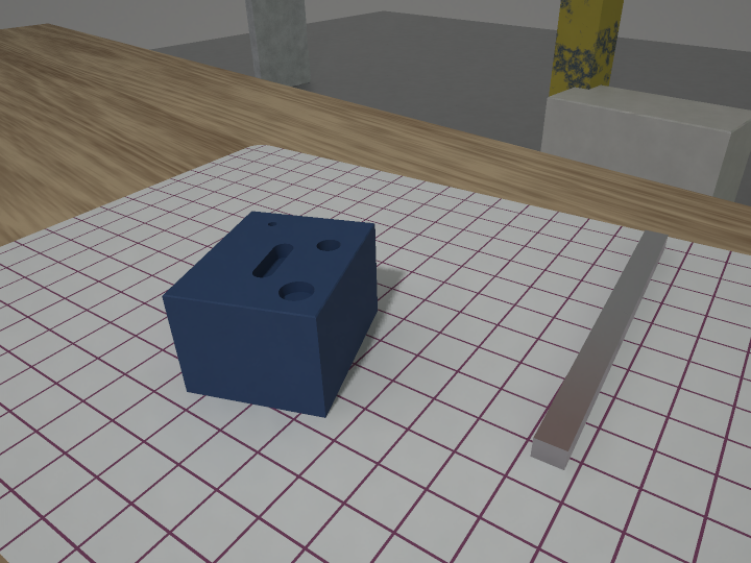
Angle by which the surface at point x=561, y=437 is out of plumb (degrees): 90
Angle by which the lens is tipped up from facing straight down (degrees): 58
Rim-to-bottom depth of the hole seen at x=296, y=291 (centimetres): 0.5
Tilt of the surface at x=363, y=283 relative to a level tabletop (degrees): 90
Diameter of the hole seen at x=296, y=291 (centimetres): 1.4
